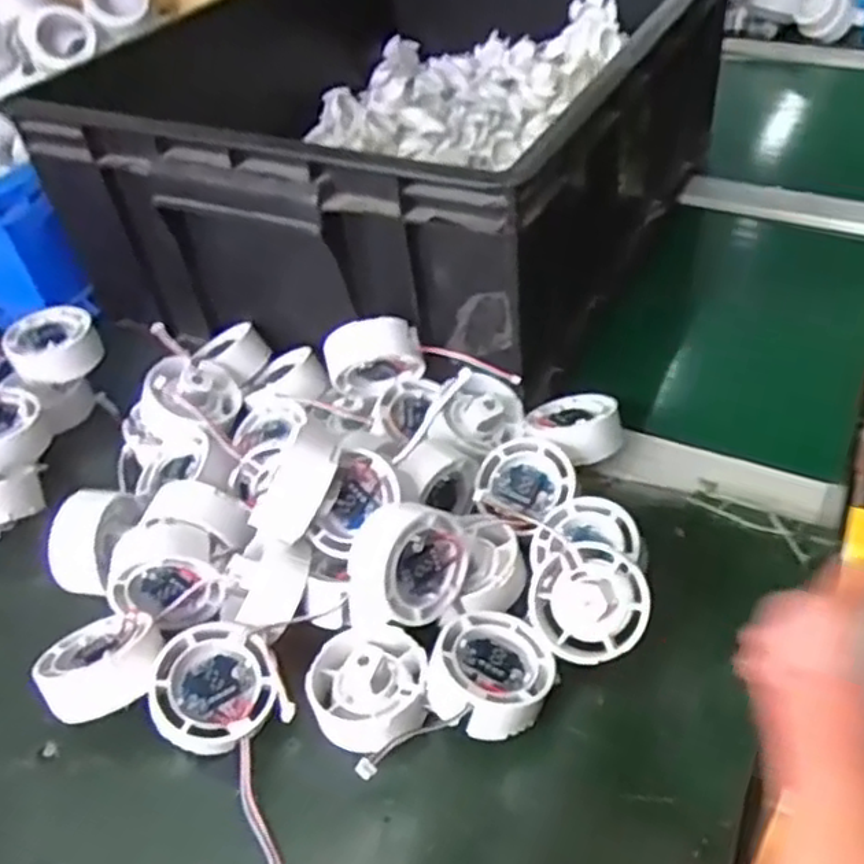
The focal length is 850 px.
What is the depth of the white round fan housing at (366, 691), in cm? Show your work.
Opposite edges: (367, 628), (366, 755)
Real size ≈ 5.9 cm
Size in pixels = √((367 − 366)² + (755 − 628)²) = 127 px
Distance from the camera = focal length × real size / size in pixels = 850 × 5.9 / 127 = 39.5 cm
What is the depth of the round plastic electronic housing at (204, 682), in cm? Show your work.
Opposite edges: (212, 623), (212, 757)
Real size ≈ 6.2 cm
Size in pixels = 757 − 623 = 134 px
Distance from the camera = focal length × real size / size in pixels = 850 × 6.2 / 134 = 39.3 cm
